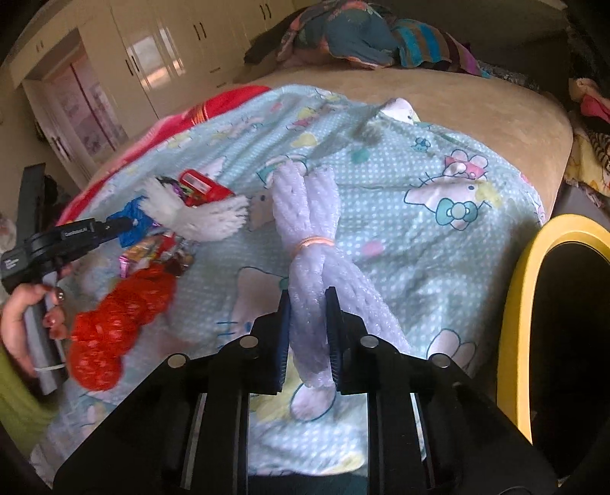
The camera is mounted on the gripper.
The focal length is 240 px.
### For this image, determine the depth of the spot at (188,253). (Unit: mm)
About 200 mm.

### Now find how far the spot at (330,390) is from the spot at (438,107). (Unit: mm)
About 525 mm.

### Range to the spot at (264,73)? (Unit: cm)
About 119 cm.

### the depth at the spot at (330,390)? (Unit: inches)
About 5 in.

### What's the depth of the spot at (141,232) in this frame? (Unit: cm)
About 24 cm.

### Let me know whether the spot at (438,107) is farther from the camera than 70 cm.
No.

